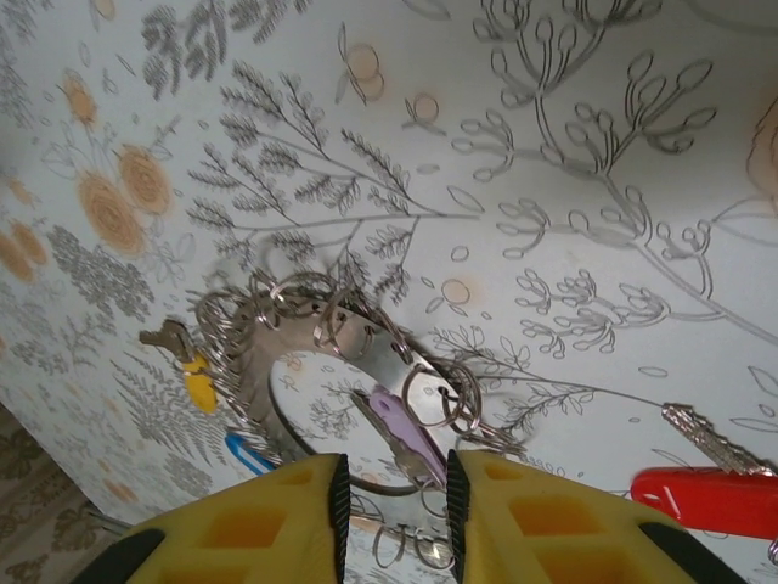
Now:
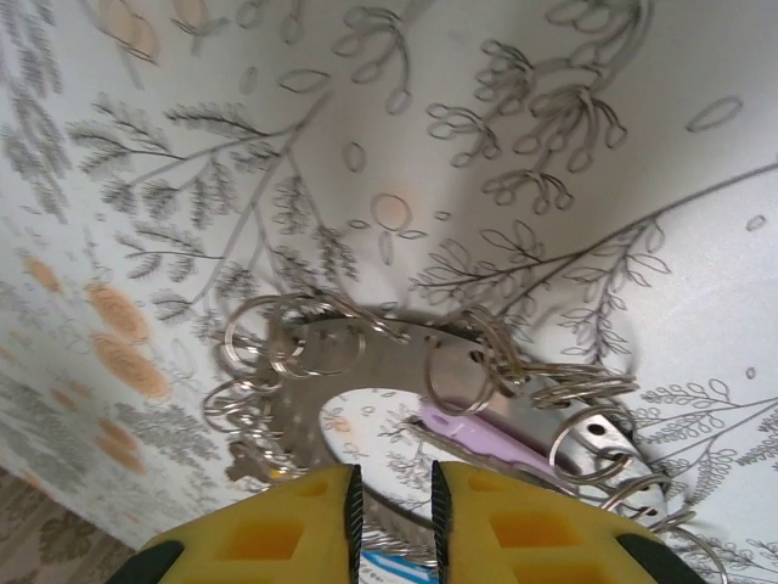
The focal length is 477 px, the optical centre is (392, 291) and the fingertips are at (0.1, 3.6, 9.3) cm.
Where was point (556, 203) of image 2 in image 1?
[553, 353]
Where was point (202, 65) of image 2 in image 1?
[402, 135]
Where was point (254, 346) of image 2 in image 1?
[268, 283]
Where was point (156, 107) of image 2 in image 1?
[338, 120]
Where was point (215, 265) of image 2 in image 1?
[286, 224]
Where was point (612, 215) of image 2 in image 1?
[575, 376]
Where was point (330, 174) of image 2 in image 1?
[434, 248]
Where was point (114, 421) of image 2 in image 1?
[37, 234]
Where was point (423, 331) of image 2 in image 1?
[418, 358]
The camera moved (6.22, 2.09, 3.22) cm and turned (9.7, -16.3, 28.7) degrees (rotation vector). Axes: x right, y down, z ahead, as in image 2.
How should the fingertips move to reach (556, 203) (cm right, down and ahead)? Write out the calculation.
In image 1: (553, 353)
Lens distortion: small
With the camera's turn undone = (553, 353) rotated by (-9.7, 16.3, -28.7) degrees = (761, 311)
Shift in x = 761 - 556 = 205 px
Pixels from centre = 761 - 392 = 369 px
Depth = (focal length × move right - pixels from centre × move ahead) / shift = (477 × 6.22 - 369 × 3.22) / 205 = (2966.94 - 1188.18) / 205 = 1778.76 / 205 = 8.7 cm
Right of the camera = (x - centre x) × depth / focal length = (556 - 392) × 8.7 / 477 = 3.0 cm
Down from the camera = (y - centre y) × depth / focal length = (203 - 291) × 8.7 / 477 = -1.6 cm
Offset = (right, down, depth) - fingertips = (3.0, -1.6, 8.7) - (0.1, 3.6, 9.3) = (2.9, -5.2, -0.6) cm
Is that point where the fingertips would close? no
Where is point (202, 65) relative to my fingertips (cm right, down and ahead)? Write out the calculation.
In image 1: (402, 135)
Lens distortion: small
With the camera's turn undone = (402, 135) rotated by (-9.7, 16.3, -28.7) degrees = (476, 196)
Shift in x = 476 - 202 = 274 px
Pixels from centre = 476 - 392 = 84 px
Depth = (focal length × move right - pixels from centre × move ahead) / shift = (477 × 6.22 - 84 × 3.22) / 274 = (2966.94 - 270.48) / 274 = 2696.46 / 274 = 9.8 cm
Right of the camera = (x - centre x) × depth / focal length = (202 - 392) × 9.8 / 477 = -3.9 cm
Down from the camera = (y - centre y) × depth / focal length = (65 - 291) × 9.8 / 477 = -4.6 cm
Offset = (right, down, depth) - fingertips = (-3.9, -4.6, 9.8) - (0.1, 3.6, 9.3) = (-4.0, -8.2, 0.5) cm
Is that point where the fingertips would close? no
